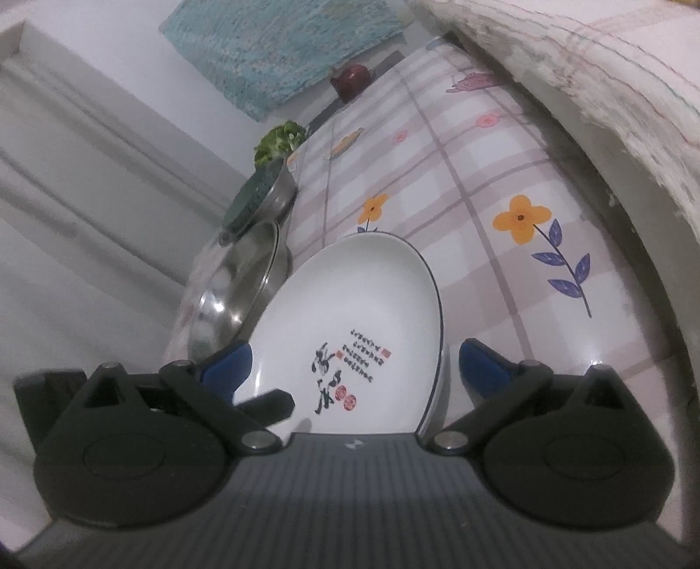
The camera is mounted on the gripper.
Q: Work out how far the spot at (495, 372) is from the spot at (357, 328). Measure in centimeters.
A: 12.8
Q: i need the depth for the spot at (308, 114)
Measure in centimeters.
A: 214.2
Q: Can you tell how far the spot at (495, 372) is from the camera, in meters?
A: 0.096
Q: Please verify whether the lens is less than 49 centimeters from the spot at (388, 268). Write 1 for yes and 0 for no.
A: 1
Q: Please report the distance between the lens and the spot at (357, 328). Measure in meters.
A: 0.216
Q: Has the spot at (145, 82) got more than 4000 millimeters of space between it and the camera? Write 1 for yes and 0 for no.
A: 0
